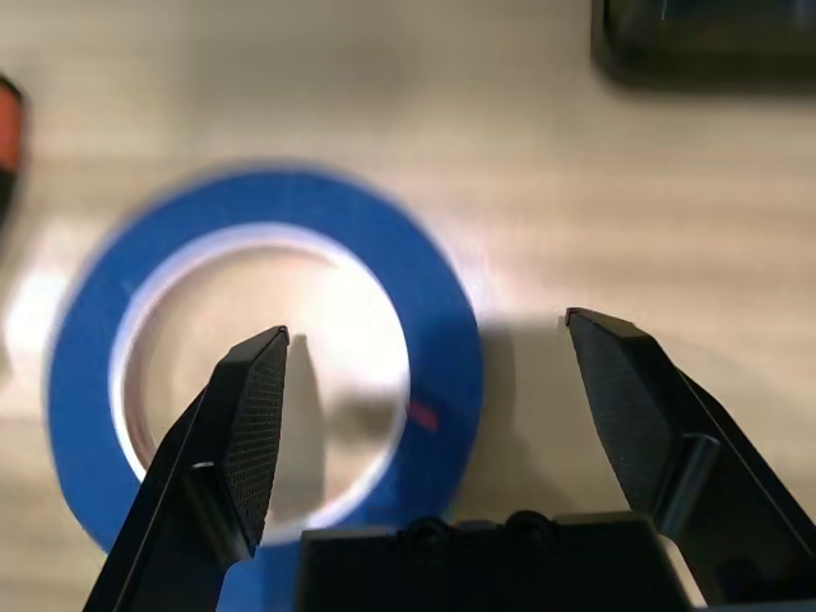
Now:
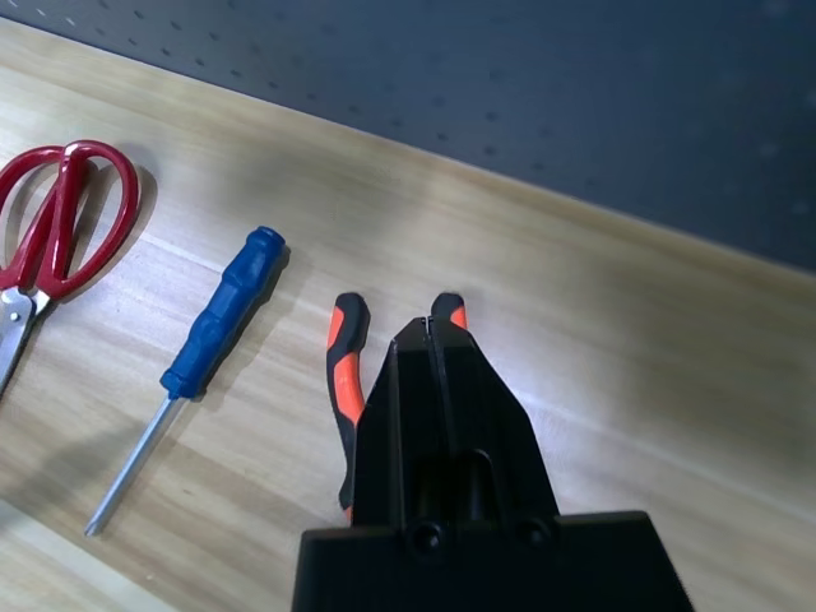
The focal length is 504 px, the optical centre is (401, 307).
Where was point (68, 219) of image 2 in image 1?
out of view
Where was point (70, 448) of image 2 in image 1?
out of view
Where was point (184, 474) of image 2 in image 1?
out of view
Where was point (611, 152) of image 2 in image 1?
out of view
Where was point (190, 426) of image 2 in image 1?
out of view
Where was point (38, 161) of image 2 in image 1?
out of view
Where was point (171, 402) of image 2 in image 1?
out of view
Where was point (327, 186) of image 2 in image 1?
out of view
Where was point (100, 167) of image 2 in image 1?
out of view
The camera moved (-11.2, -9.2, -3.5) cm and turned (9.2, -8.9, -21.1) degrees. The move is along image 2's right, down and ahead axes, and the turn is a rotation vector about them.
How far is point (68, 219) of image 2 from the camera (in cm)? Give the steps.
Same point in image 1: out of view, so can't triangulate
Depth ~ 25.9 cm
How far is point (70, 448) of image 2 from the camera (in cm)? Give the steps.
Same point in image 1: out of view, so can't triangulate
Depth ~ 23.1 cm
